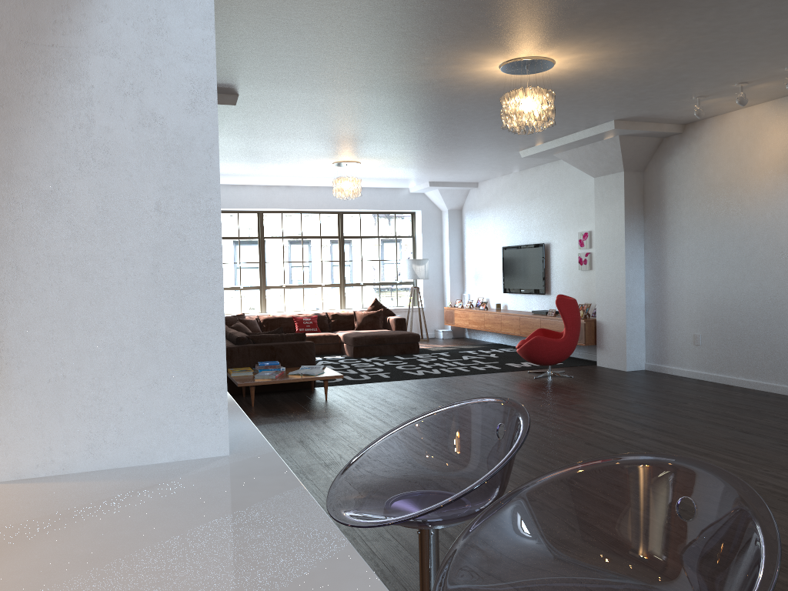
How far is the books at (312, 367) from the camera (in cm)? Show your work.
Edges: (300, 367), (325, 367)
Physical size ≈ 28.4 cm
Size in pixels = 325 - 300 = 25 px
Focal length ≈ 680 px
Depth = focal length · physical size / size in pixels = 680 · 28.4 / 25 = 772.5 cm
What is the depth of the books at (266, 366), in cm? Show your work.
Edges: (255, 367), (281, 365)
Physical size ≈ 29.0 cm
Size in pixels = √((281 - 255)² + (367 - 365)²) = 26 px
Depth = focal length · physical size / size in pixels = 680 · 29.0 / 26 = 758.5 cm
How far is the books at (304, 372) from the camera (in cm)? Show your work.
Edges: (288, 373), (323, 371)
Physical size ≈ 37.9 cm
Size in pixels = √((323 - 288)² + (373 - 371)²) = 35 px
Depth = focal length · physical size / size in pixels = 680 · 37.9 / 35 = 736.3 cm
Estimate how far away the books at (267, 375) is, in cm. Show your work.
Edges: (254, 376), (284, 372)
Physical size ≈ 32.3 cm
Size in pixels = √((284 - 254)² + (376 - 372)²) = 30 px
Depth = focal length · physical size / size in pixels = 680 · 32.3 / 30 = 732.1 cm
